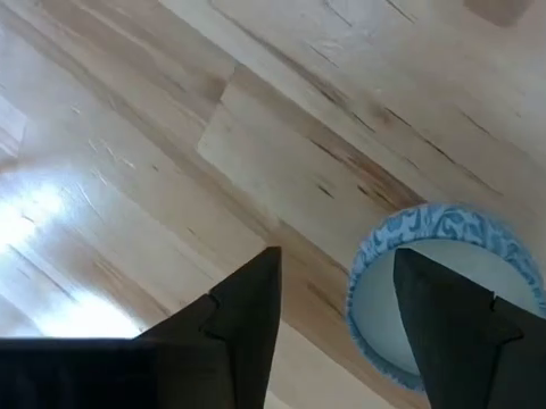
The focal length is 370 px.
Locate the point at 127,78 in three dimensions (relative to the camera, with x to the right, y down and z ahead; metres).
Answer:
(-0.063, -0.055, 0.168)

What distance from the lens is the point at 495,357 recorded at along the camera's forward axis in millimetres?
57

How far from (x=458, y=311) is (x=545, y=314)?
5.4 cm

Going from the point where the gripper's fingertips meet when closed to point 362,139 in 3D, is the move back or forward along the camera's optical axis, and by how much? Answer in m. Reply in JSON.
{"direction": "forward", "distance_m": 0.025}

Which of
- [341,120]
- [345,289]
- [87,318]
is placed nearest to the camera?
[341,120]

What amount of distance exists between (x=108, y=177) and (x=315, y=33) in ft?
0.41

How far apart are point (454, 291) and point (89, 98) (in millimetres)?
177

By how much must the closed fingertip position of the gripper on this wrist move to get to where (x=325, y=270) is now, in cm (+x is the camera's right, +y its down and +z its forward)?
(0.2, 0.8, 4.8)

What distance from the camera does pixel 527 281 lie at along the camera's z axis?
9.7cm

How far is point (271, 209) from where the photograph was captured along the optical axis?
158 millimetres

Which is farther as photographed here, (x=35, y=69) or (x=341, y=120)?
(x=35, y=69)

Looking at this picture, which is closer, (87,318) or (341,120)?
(341,120)

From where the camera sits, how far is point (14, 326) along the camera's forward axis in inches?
10.88

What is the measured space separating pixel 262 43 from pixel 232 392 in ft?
0.39

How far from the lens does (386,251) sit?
0.10m

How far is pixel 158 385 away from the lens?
0.04m

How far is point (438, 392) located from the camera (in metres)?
0.08

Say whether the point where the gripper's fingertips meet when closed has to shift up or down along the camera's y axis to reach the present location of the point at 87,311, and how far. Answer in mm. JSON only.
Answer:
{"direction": "down", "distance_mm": 46}

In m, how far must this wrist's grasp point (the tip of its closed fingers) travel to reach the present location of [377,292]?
0.01

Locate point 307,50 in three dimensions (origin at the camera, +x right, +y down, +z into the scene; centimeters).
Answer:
(1.3, -5.5, 13.1)

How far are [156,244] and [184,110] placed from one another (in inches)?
2.82

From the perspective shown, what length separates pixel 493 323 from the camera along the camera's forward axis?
6.0cm

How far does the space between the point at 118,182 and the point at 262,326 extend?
14.2 cm

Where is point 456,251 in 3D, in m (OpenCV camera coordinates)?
(0.053, 0.014, 0.101)

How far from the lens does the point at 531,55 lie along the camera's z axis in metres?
0.10

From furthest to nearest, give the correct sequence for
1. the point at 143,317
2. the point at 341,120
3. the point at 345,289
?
the point at 143,317 > the point at 345,289 > the point at 341,120

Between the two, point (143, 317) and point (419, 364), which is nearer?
point (419, 364)
